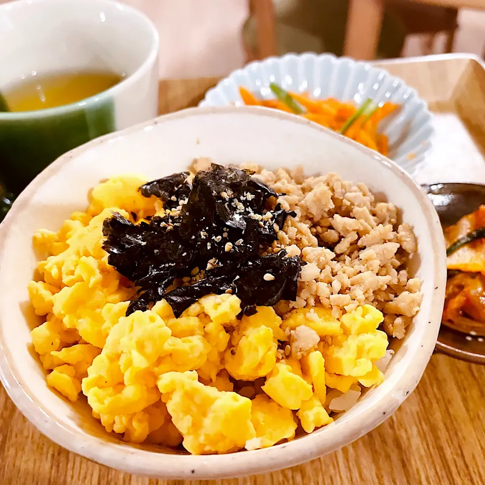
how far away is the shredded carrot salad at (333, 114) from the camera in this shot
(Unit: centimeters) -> About 34.2 cm
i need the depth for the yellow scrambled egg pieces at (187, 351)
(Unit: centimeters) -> About 19.4 cm
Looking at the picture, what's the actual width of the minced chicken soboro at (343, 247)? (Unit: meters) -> About 0.049 m
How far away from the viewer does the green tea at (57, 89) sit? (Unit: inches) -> About 11.4 in
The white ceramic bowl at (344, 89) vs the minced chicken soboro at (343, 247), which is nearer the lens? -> The minced chicken soboro
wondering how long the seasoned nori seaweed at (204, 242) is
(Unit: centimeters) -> About 5.8 cm
